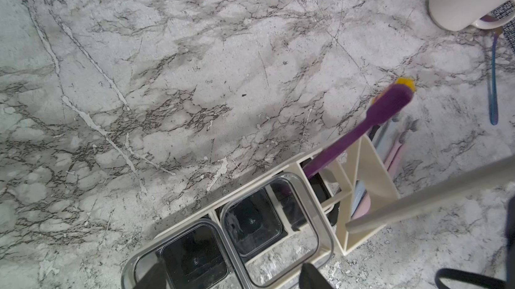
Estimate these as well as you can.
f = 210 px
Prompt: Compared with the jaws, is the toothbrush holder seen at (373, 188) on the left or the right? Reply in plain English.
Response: That's right.

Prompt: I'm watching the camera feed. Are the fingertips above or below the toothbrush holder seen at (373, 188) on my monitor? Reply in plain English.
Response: In the frame, the fingertips are below the toothbrush holder seen at (373, 188).

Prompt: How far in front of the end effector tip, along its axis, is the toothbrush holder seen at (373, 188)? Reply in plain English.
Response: The toothbrush holder seen at (373, 188): 3.9 in.

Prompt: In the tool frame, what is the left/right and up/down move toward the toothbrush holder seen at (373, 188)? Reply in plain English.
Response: Shift 5.4 in to the right and 1.0 in down.

